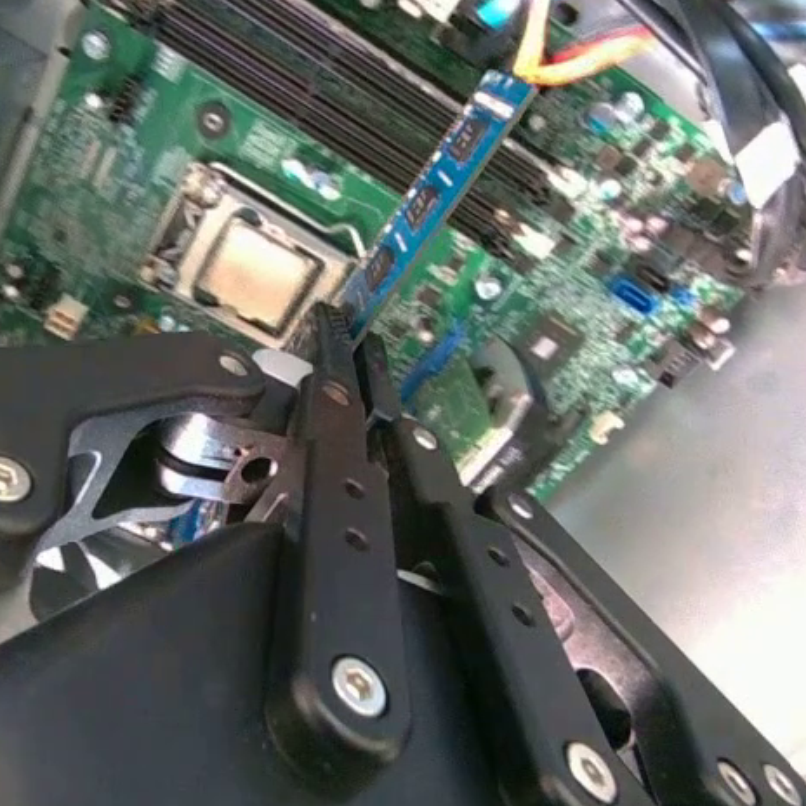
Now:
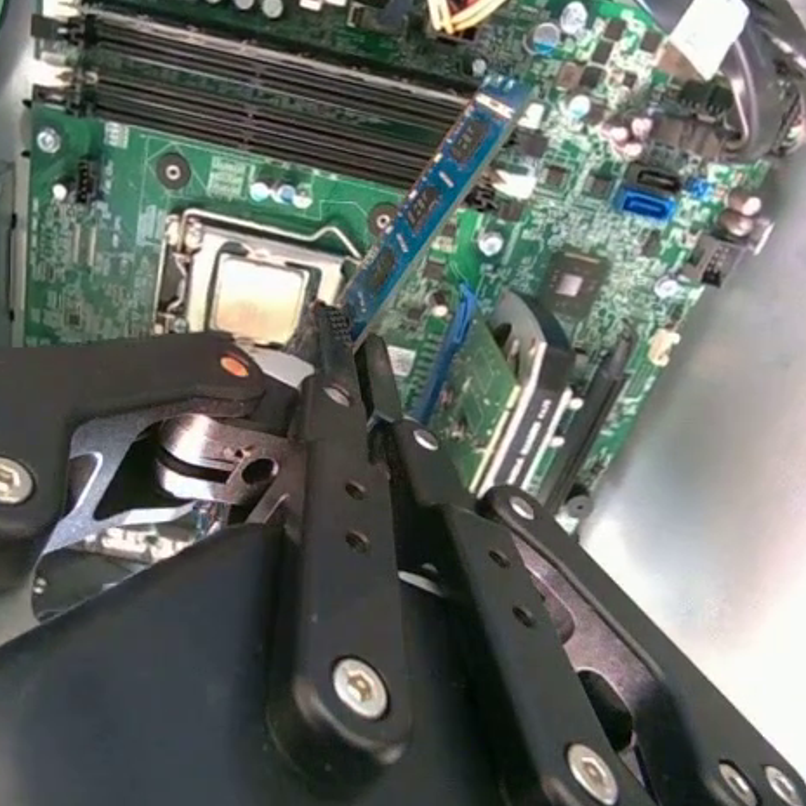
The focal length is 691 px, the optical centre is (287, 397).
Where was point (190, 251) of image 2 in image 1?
[204, 204]
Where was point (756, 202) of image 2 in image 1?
[725, 323]
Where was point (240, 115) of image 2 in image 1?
[300, 89]
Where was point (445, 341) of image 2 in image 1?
[418, 366]
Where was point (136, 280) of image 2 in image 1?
[138, 216]
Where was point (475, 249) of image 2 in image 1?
[471, 288]
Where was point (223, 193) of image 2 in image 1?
[254, 158]
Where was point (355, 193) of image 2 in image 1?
[381, 201]
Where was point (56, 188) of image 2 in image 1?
[90, 97]
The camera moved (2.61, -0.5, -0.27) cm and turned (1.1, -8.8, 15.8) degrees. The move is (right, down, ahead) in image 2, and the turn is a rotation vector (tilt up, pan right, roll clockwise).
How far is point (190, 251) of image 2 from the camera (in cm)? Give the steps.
Same point in image 1: (204, 204)
Lens distortion: small
With the camera's turn undone = (204, 204) rotated by (-1.1, 8.8, -15.8) degrees = (263, 235)
Disparity in x = 263 - 190 = 73 px
Pixels from centre = 263 - 287 = -24 px
Depth = (focal length · move right - pixels from centre · move ahead) / disparity = (691 · 2.61 - (-24) · (-0.27)) / 73 = (1803.51 - 6.48) / 73 = 1797.03 / 73 = 24.6 cm
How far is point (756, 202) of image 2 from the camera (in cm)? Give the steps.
Same point in image 1: (725, 323)
Lens distortion: small
With the camera's turn undone = (725, 323) rotated by (-1.1, 8.8, -15.8) degrees = (846, 183)
Disparity in x = 846 - 756 = 90 px
Pixels from centre = 846 - 287 = 559 px
Depth = (focal length · move right - pixels from centre · move ahead) / disparity = (691 · 2.61 - 559 · (-0.27)) / 90 = (1803.51 - (-150.93)) / 90 = 1954.44 / 90 = 21.7 cm
